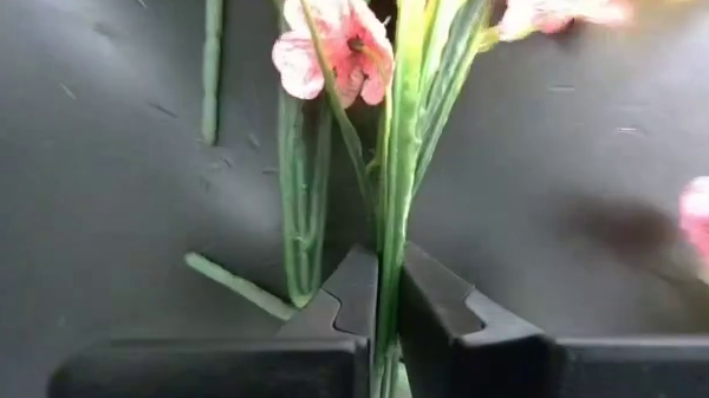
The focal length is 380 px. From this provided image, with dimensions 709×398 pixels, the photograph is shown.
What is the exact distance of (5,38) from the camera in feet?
0.44

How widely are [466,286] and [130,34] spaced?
142 mm

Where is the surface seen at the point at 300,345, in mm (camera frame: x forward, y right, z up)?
(36, -5, -14)

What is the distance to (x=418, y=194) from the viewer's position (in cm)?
13.8

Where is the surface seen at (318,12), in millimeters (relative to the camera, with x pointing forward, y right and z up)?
(93, -9, 46)

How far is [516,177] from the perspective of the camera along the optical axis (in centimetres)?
14.0

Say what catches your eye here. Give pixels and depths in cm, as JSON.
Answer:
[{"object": "pink blossoms", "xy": [337, 44], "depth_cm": 9.5}]

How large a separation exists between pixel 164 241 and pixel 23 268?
4.9 cm

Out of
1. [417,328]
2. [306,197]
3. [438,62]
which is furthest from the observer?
[306,197]

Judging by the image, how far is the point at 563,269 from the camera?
14.0 centimetres

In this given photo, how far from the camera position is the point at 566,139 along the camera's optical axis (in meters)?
0.14

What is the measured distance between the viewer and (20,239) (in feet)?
0.43

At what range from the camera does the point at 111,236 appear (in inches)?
5.22

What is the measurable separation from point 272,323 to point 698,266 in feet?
0.52

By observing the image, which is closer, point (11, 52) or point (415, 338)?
point (415, 338)

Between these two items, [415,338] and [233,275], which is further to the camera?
[233,275]

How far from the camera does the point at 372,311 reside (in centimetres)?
6.8

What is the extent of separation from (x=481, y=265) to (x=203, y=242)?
0.325 ft
